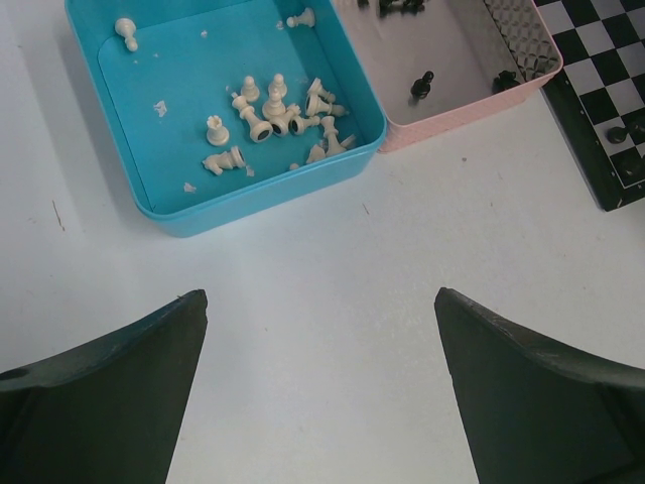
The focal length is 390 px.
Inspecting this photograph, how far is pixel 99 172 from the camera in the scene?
0.307m

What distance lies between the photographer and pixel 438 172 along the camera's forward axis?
34.8cm

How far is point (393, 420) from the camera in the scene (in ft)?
1.000

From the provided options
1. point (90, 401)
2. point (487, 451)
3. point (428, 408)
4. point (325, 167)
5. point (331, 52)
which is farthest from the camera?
point (331, 52)

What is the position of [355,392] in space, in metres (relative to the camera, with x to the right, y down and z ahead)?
(0.023, 0.114, 0.304)

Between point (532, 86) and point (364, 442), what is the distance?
1.061 ft

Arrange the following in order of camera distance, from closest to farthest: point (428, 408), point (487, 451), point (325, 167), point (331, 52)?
point (487, 451) < point (325, 167) < point (428, 408) < point (331, 52)

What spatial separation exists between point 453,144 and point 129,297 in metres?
0.299

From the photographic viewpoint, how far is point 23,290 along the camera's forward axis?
0.284 meters

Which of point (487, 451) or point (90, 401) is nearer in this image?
point (90, 401)

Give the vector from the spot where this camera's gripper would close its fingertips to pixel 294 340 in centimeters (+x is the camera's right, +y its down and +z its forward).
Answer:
(-2.2, 5.6, 15.6)

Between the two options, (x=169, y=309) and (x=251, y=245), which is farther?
(x=251, y=245)

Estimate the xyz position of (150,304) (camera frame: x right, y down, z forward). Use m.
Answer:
(-0.132, 0.044, 0.295)

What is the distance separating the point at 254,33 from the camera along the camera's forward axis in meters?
0.343

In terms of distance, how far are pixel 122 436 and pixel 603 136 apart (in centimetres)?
43.3

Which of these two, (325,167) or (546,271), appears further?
(546,271)

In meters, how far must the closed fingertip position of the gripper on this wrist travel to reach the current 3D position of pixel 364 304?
0.174

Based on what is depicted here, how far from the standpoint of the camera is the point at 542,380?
0.076 meters

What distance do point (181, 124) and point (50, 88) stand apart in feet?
0.352

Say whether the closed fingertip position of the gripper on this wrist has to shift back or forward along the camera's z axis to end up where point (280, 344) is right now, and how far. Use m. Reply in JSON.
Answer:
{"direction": "forward", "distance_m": 0.153}

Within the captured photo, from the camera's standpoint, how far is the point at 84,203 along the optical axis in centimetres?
30.1

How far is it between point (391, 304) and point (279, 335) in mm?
93

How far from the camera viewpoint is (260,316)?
304mm

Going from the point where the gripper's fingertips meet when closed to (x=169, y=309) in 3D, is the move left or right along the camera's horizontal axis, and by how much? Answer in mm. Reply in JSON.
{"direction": "left", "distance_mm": 46}

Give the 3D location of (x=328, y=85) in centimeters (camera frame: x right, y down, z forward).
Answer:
(0.2, -13.9, 34.0)

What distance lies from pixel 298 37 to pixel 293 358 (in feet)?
0.901

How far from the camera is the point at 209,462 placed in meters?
0.281
